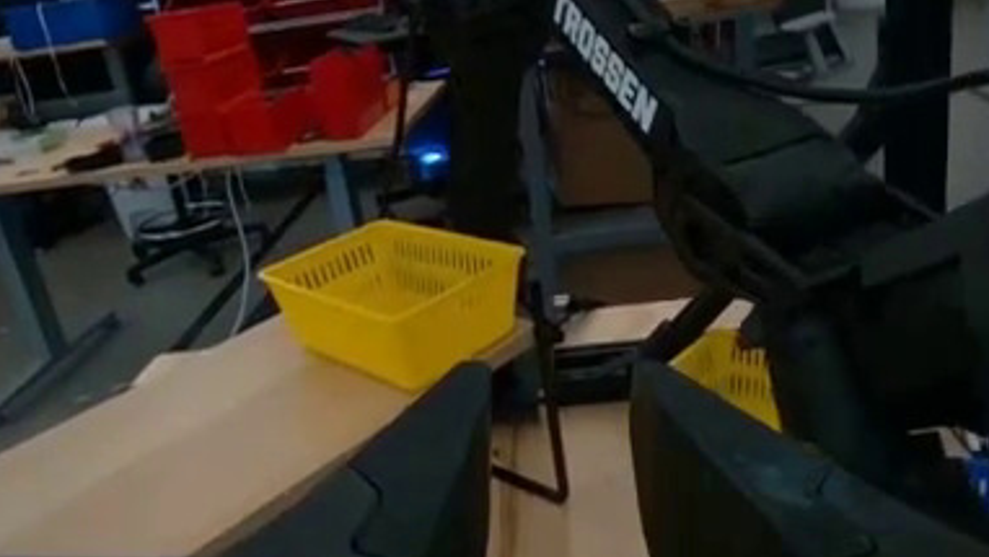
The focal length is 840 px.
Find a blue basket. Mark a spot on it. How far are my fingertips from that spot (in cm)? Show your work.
Where the fingertips would meet: at (575, 407), depth ≈ 11.0 cm
Blue basket: at (104, 16), depth ≈ 365.7 cm
Ahead = object depth − fingertip depth = 365.7 − 11.0 = 354.7 cm
Right of the fingertips ≈ -173.4 cm
Down from the fingertips ≈ -108.9 cm
Total distance = √(ahead² + right² + down²) = √(354.7² + (-173.4)² + (-108.9)²) = 409.6 cm
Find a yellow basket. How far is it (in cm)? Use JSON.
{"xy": [363, 283], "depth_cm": 60.7}
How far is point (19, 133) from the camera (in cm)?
285.2
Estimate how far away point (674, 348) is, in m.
0.709
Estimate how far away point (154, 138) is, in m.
2.341
